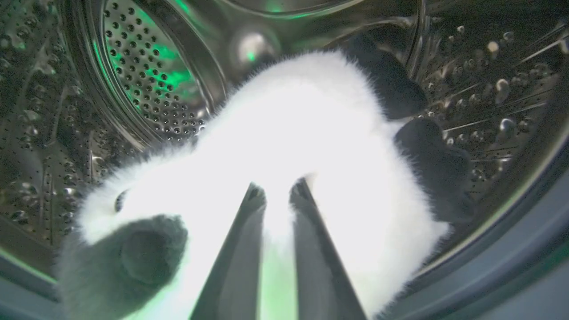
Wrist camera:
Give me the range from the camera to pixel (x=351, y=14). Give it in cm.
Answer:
32.2 centimetres
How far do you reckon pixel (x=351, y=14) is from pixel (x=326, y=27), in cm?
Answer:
4.1 centimetres
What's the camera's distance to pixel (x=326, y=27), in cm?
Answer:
33.0 centimetres
